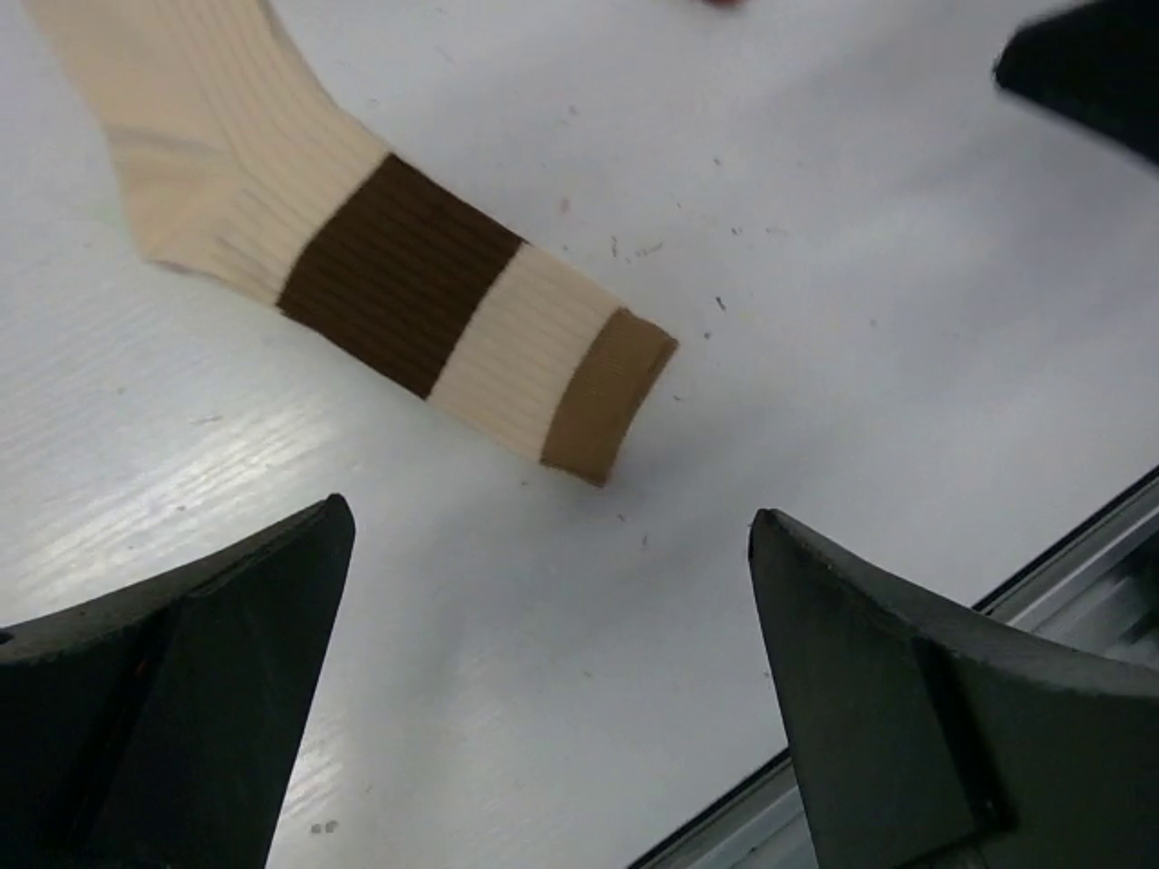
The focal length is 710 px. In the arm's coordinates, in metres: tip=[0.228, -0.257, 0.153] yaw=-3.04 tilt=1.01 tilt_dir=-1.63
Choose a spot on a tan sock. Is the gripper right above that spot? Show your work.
Tan sock: at (256, 185)
Spot straight below the gripper: (480, 518)
Error right in the picture ≈ -0.091 m
Error up in the picture ≈ 0.127 m
Picture right, in the arm's axes = (cos(yaw), sin(yaw)) = (cos(-3.04), sin(-3.04)) = (-0.995, -0.101)
Picture up, in the arm's axes = (-sin(yaw), cos(yaw)) = (0.101, -0.995)
Move = error right × picture right + error up × picture up = -0.091 × (-0.995, -0.101) + 0.127 × (0.101, -0.995) = (0.103, -0.117) m
Target = tip + move = (0.228, -0.257) + (0.103, -0.117) = (0.331, -0.374) m
Distance to move = √(0.103² + (-0.117)²) = 0.156 m
Lined up (within 0.02 m)? 0.156 ≥ 0.02, so no
